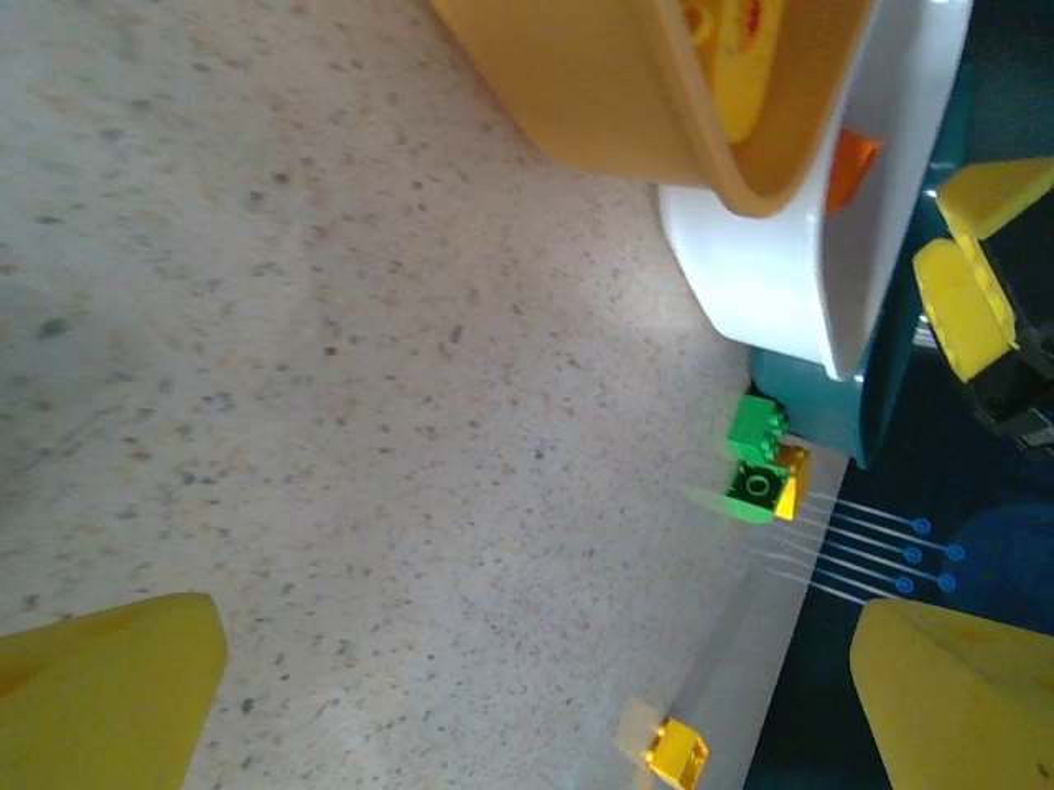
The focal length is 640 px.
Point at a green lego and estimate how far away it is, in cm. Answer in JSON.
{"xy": [760, 427], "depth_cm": 37.7}
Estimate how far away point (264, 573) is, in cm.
14.5
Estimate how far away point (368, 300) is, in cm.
15.1
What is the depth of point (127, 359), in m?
0.112
